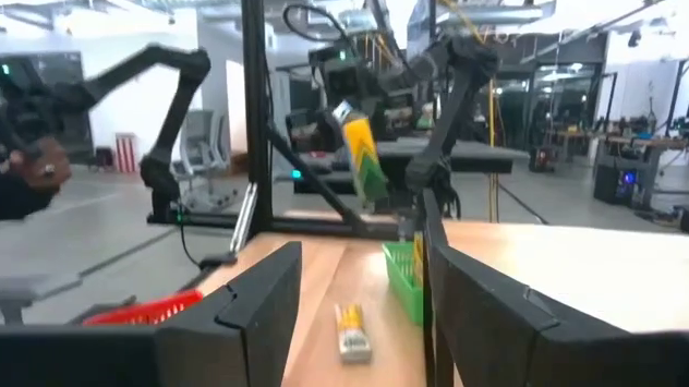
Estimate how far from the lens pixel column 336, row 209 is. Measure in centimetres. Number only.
73.9
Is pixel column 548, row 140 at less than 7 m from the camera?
yes
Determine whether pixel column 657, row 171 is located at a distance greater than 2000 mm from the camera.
yes
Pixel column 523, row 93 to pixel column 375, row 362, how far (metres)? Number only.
5.140
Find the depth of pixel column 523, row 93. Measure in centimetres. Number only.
469.0
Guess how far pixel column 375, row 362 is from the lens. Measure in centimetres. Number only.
37.6
